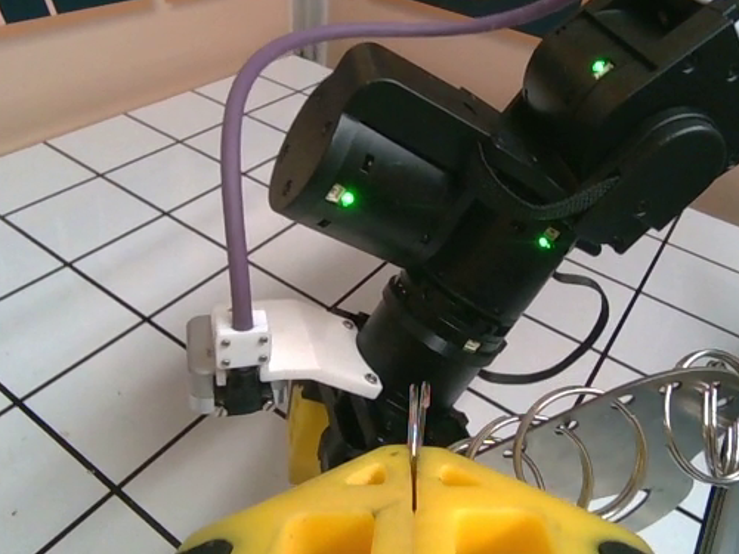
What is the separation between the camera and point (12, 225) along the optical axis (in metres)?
0.533

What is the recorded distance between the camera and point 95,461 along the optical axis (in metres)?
0.365

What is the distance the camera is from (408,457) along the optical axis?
0.284ft

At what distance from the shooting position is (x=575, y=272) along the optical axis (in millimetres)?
538

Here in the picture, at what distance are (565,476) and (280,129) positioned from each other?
580mm

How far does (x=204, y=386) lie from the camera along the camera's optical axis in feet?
0.765

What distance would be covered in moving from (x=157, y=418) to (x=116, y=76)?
491 millimetres

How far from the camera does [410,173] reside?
0.668 feet

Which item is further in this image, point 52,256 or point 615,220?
point 52,256

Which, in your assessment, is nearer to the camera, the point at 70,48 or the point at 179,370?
the point at 179,370

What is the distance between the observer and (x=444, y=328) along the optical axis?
23.9 cm

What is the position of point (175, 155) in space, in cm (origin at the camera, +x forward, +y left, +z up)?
(64.0, 21.0, 13.1)

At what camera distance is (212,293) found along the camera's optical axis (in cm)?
48.4

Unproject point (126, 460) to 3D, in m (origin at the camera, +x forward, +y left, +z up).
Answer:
(0.367, 0.149, -0.112)

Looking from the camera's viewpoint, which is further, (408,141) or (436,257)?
(436,257)

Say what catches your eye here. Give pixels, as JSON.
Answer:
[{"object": "keyring", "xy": [640, 439]}]

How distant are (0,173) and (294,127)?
494mm

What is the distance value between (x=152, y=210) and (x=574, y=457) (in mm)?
466
